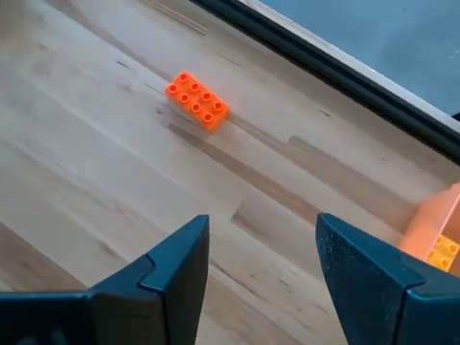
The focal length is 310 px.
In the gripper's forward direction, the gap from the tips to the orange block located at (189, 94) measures 233 mm.
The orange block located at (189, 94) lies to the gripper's left.
